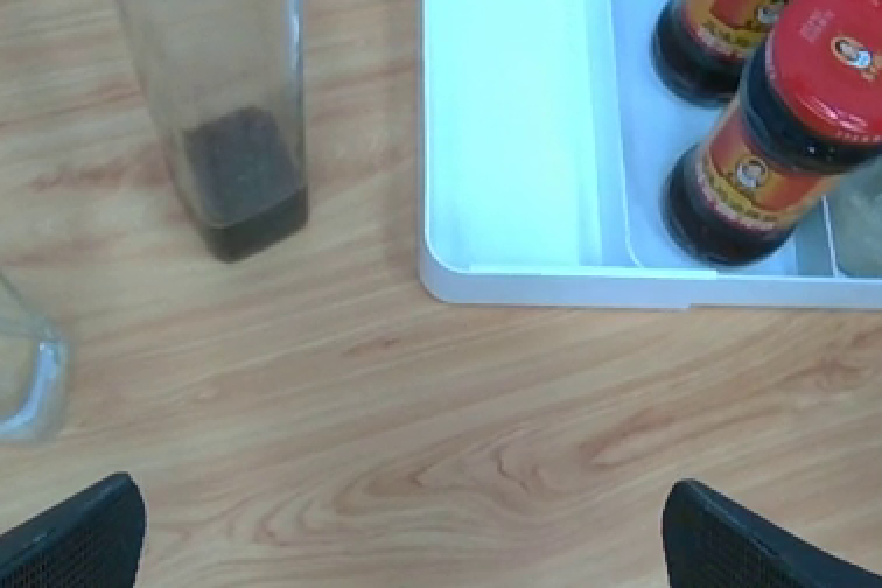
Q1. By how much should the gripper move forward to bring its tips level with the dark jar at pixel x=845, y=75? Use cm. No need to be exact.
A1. 23cm or so.

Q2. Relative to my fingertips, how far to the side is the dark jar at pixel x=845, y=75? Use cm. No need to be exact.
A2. Roughly 16cm right.

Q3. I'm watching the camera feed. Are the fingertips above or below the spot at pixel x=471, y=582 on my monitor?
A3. The fingertips appear above the spot at pixel x=471, y=582 in the picture.

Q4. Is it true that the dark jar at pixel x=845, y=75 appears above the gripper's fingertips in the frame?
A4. Yes.

